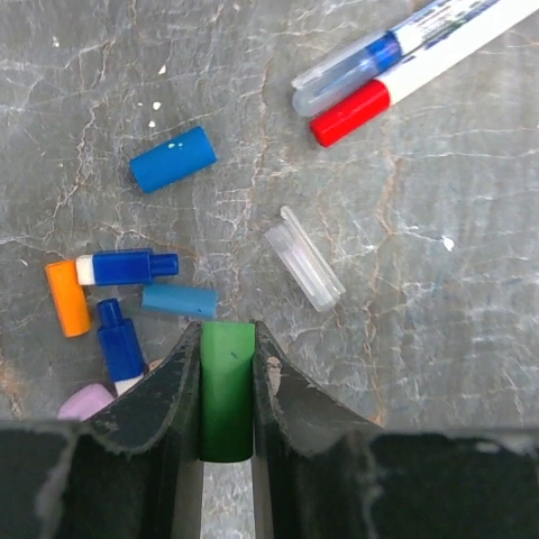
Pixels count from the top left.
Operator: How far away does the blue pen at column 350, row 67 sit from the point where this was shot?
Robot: From where the picture was taken, the blue pen at column 350, row 67 is about 18.1 centimetres away.
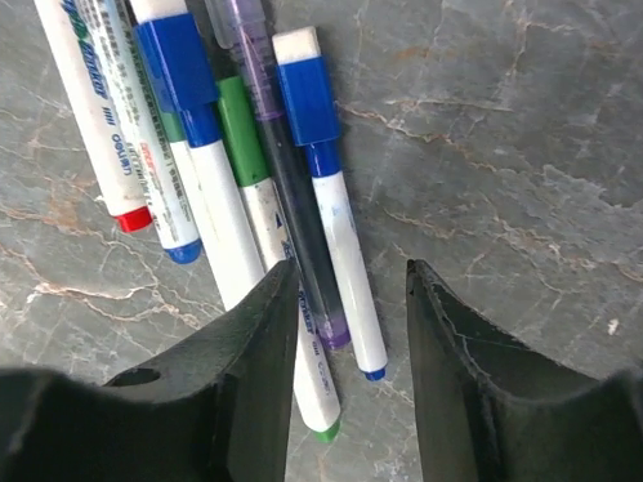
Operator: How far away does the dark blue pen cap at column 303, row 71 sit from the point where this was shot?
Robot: From where the picture was taken, the dark blue pen cap at column 303, row 71 is about 14.9 centimetres away.
